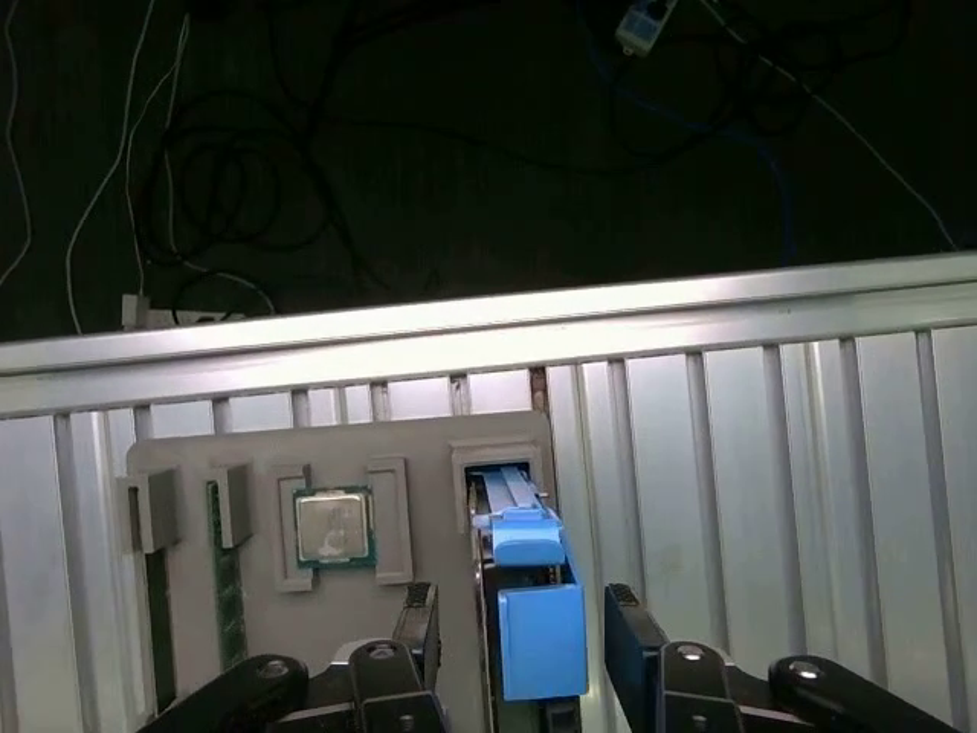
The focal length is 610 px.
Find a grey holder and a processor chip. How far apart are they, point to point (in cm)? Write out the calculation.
Grey holder: pixel (190, 613), depth ~ 29.1 cm
Processor chip: pixel (335, 526), depth ~ 28.1 cm
Gap in the image plane ~ 8.6 cm
Depth gap = 29.1 - 28.1 = 1.0 cm
Straight-line distance = sqrt(gap in the image plane**2 + depth gap**2) = sqrt(8.6**2 + 1.0**2) = 8.7 cm
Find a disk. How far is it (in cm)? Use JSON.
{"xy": [536, 636], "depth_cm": 14.4}
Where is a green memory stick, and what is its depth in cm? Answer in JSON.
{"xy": [229, 613], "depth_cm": 27.7}
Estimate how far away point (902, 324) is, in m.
0.306
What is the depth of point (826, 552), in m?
0.306
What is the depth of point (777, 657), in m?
0.305
